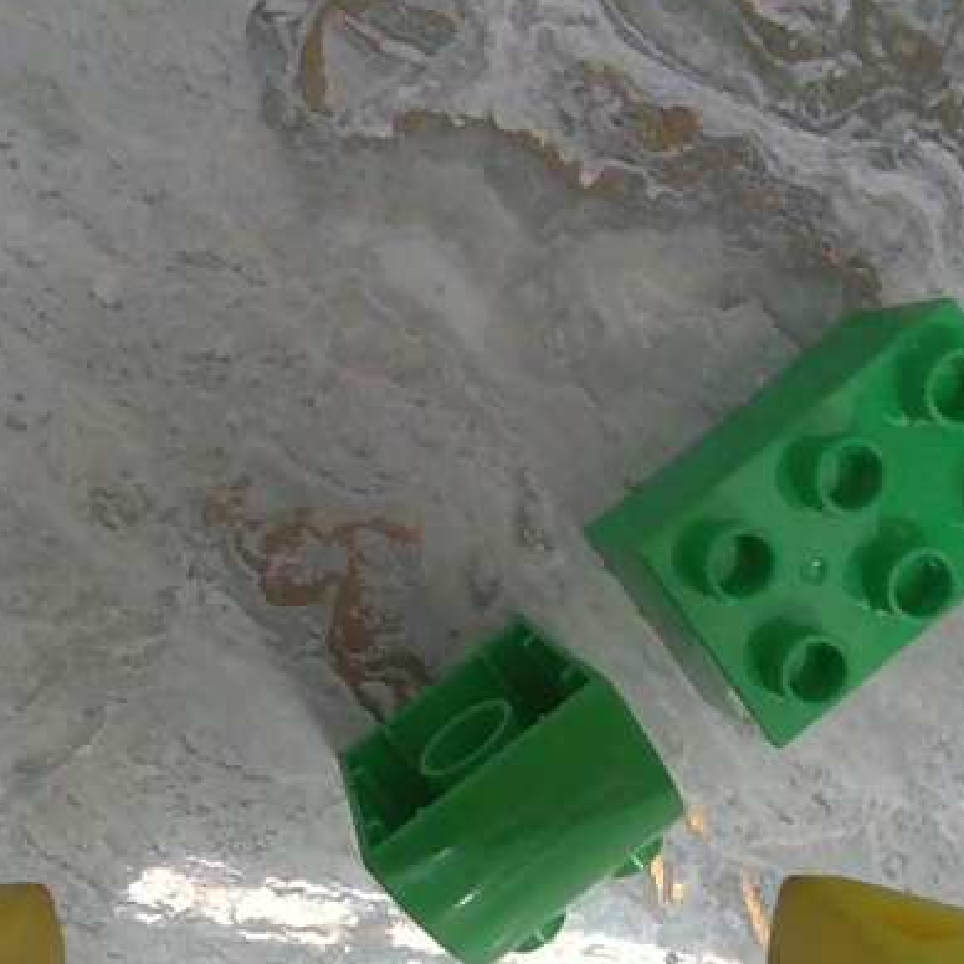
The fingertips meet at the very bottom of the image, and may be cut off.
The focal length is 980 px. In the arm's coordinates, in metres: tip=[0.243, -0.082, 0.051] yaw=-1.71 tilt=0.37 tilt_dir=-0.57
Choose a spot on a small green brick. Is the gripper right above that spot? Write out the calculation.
Small green brick: at (510, 816)
Where the gripper would land: (399, 900)
Offset right in the picture ≈ 0.012 m
Offset up in the picture ≈ 0.009 m
Picture right, in the arm's axes = (cos(yaw), sin(yaw)) = (cos(-1.71), sin(-1.71)) = (-0.139, -0.990)
Picture up, in the arm's axes = (-sin(yaw), cos(yaw)) = (0.990, -0.139)
Move = offset right × picture right + offset up × picture up = 0.012 × (-0.139, -0.990) + 0.009 × (0.990, -0.139) = (0.007, -0.013) m
Goal = tip + move = (0.243, -0.082) + (0.007, -0.013) = (0.250, -0.095) m
Length of the move = √(0.007² + (-0.013)²) = 0.015 m
Lined up (within 0.02 m)? 0.015 < 0.02, so yes
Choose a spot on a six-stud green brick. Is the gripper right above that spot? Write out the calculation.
Six-stud green brick: at (836, 518)
Where the gripper would land: (399, 900)
Offset right in the picture ≈ 0.054 m
Offset up in the picture ≈ 0.039 m
Picture right, in the arm's axes = (cos(yaw), sin(yaw)) = (cos(-1.71), sin(-1.71)) = (-0.139, -0.990)
Picture up, in the arm's axes = (-sin(yaw), cos(yaw)) = (0.990, -0.139)
Move = offset right × picture right + offset up × picture up = 0.054 × (-0.139, -0.990) + 0.039 × (0.990, -0.139) = (0.031, -0.059) m
Goal = tip + move = (0.243, -0.082) + (0.031, -0.059) = (0.274, -0.141) m
Length of the move = √(0.031² + (-0.059)²) = 0.067 m
Lined up (within 0.02 m)? 0.067 ≥ 0.02, so no
